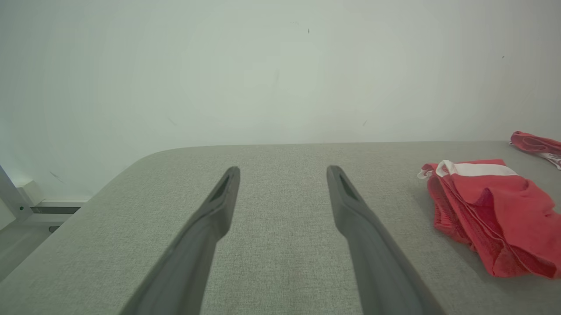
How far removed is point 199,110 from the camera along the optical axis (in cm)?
63.2

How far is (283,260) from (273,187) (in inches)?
4.94

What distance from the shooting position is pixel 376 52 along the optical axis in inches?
22.90

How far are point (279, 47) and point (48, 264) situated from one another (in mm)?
618

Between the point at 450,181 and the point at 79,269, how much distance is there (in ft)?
1.431

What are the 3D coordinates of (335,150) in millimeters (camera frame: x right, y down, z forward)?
(115, -34, 448)

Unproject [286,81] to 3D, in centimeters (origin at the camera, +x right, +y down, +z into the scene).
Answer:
(1.9, -24.5, 60.9)

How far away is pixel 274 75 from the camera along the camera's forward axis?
0.601m

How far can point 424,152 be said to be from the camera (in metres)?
0.450

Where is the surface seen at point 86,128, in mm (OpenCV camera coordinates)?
(-600, -119, 636)

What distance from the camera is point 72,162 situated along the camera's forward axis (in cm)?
68.4

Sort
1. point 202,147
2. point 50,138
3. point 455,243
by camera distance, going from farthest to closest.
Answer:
point 50,138
point 202,147
point 455,243

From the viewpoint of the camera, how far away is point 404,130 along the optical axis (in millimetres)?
683

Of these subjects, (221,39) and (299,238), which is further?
(221,39)

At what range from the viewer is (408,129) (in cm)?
68.0

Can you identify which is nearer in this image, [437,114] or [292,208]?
[292,208]

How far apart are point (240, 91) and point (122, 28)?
13.46 inches

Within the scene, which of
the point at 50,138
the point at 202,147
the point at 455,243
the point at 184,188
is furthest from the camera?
the point at 50,138

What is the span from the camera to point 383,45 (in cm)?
57.5

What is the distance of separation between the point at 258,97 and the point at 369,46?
1.109 ft

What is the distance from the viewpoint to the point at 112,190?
36.2 cm

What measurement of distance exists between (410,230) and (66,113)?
0.915m

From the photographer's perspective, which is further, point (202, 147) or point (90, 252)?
point (202, 147)
